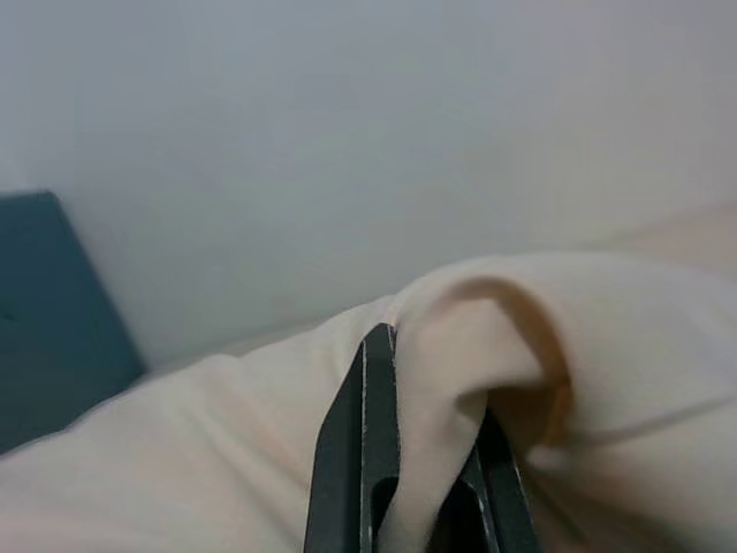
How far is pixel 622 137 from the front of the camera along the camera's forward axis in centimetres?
84.0

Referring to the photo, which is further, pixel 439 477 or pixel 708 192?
pixel 708 192

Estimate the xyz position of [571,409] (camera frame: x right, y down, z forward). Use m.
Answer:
(0.029, 0.020, 0.070)

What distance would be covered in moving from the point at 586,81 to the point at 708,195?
0.31 metres

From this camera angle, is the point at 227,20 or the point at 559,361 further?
the point at 227,20

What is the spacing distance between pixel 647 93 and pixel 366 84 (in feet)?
1.63

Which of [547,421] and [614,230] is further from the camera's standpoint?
[614,230]

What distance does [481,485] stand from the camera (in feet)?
0.21

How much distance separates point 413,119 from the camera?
2.806 ft

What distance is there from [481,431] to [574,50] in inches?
36.08

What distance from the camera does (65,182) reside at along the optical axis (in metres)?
0.94

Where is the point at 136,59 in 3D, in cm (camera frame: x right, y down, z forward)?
(-43.5, -39.8, 85.4)

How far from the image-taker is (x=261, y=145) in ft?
2.90

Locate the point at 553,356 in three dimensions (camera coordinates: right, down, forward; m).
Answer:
(0.027, 0.012, 0.070)

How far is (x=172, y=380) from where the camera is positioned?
13.3 centimetres

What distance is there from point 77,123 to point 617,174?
1025 mm

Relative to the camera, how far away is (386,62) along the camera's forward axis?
2.735ft

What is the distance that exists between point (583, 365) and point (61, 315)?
1.06 metres

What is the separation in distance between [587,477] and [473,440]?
0.061ft

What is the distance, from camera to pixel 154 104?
2.872ft

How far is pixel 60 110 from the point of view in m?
0.90
